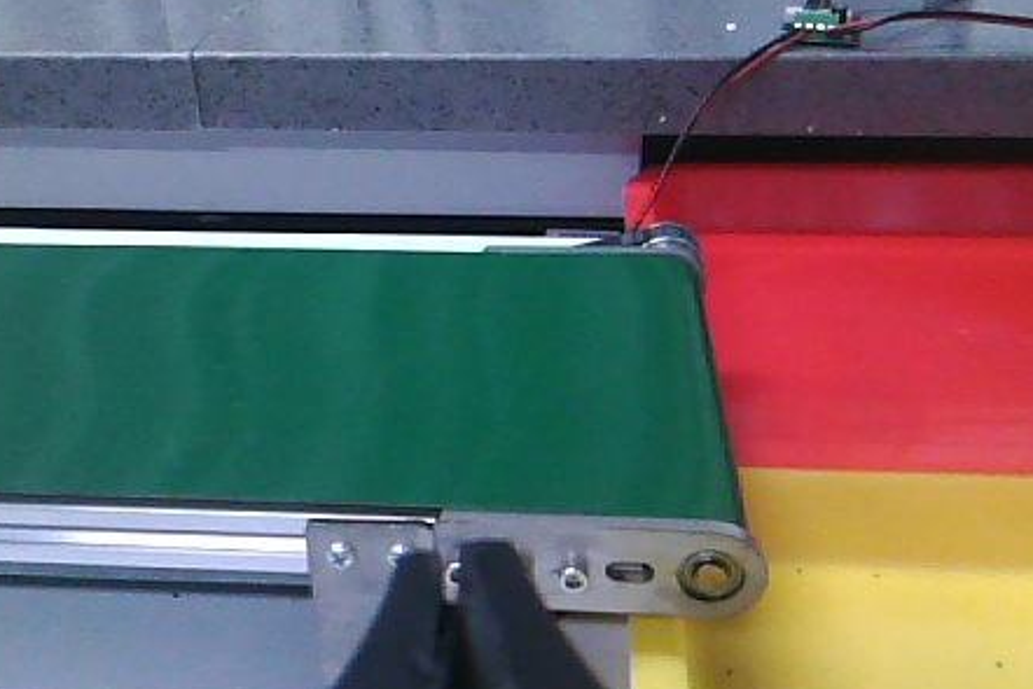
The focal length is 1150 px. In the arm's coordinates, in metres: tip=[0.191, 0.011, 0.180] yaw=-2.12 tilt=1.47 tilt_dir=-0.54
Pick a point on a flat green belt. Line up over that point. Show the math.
Flat green belt: at (197, 374)
Where the gripper would land: below the picture
Error right in the picture ~ -0.086 m
Error up in the picture ~ 0.217 m
Picture right, in the arm's axes = (cos(yaw), sin(yaw)) = (cos(-2.12), sin(-2.12)) = (-0.522, -0.853)
Picture up, in the arm's axes = (-sin(yaw), cos(yaw)) = (0.853, -0.522)
Move = error right * picture right + error up * picture up = -0.086 * (-0.522, -0.853) + 0.217 * (0.853, -0.522) = (0.230, -0.040) m
Goal = tip + move = (0.191, 0.011) + (0.230, -0.040) = (0.421, -0.029) m
Distance to move = sqrt(0.230**2 + (-0.040)**2) = 0.233 m
Lined up to begin with (within 0.02 m)? 0.233 >= 0.02, so no
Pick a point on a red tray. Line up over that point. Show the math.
Red tray: at (966, 351)
Where the gripper would land: below the picture
Error right in the picture ~ 0.198 m
Error up in the picture ~ 0.331 m
Picture right, in the arm's axes = (cos(yaw), sin(yaw)) = (cos(-2.12), sin(-2.12)) = (-0.522, -0.853)
Picture up, in the arm's axes = (-sin(yaw), cos(yaw)) = (0.853, -0.522)
Move = error right * picture right + error up * picture up = 0.198 * (-0.522, -0.853) + 0.331 * (0.853, -0.522) = (0.179, -0.342) m
Goal = tip + move = (0.191, 0.011) + (0.179, -0.342) = (0.370, -0.331) m
Distance to move = sqrt(0.179**2 + (-0.342)**2) = 0.386 m
Lined up to begin with (within 0.02 m)? 0.386 >= 0.02, so no
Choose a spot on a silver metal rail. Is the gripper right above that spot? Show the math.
Silver metal rail: at (8, 538)
Where the gripper would land: below the picture
Error right in the picture ~ -0.126 m
Error up in the picture ~ 0.155 m
Picture right, in the arm's axes = (cos(yaw), sin(yaw)) = (cos(-2.12), sin(-2.12)) = (-0.522, -0.853)
Picture up, in the arm's axes = (-sin(yaw), cos(yaw)) = (0.853, -0.522)
Move = error right * picture right + error up * picture up = -0.126 * (-0.522, -0.853) + 0.155 * (0.853, -0.522) = (0.198, 0.027) m
Goal = tip + move = (0.191, 0.011) + (0.198, 0.027) = (0.389, 0.038) m
Distance to move = sqrt(0.198**2 + 0.027**2) = 0.200 m
Lined up (within 0.02 m)? 0.200 >= 0.02, so no
